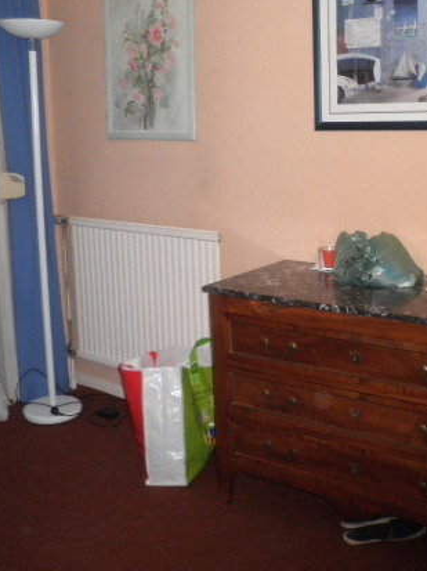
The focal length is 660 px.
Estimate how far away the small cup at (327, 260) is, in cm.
263.1
